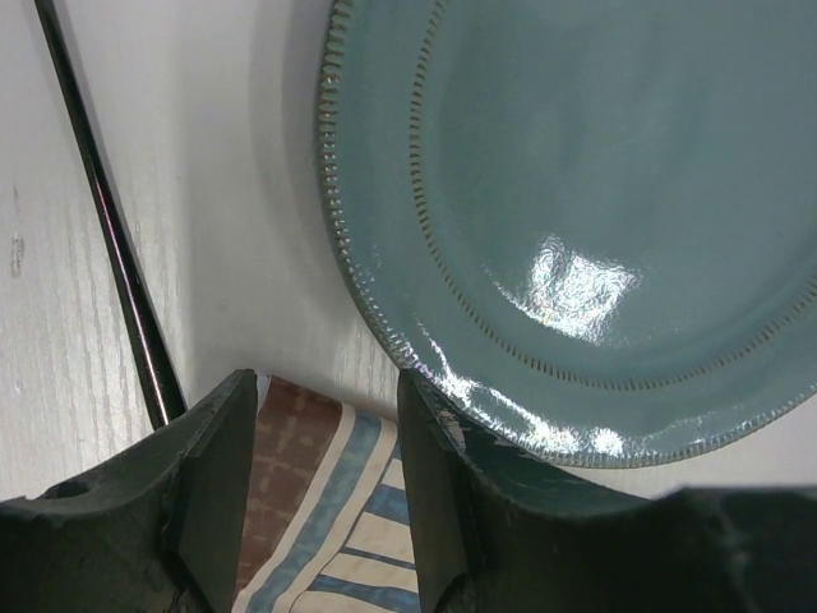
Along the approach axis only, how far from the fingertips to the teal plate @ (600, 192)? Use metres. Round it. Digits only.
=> 0.06
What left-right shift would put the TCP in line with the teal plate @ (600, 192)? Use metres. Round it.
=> 0.09 right
